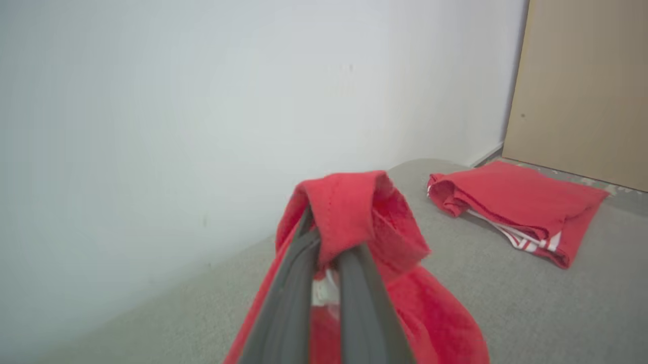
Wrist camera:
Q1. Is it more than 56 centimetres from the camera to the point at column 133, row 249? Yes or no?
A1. no

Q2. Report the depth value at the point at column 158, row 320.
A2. approximately 26.5 centimetres

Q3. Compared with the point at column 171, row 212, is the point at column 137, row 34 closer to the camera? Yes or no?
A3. yes

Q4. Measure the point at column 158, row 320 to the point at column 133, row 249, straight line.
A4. approximately 18.6 centimetres

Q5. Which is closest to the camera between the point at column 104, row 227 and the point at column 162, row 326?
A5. the point at column 162, row 326

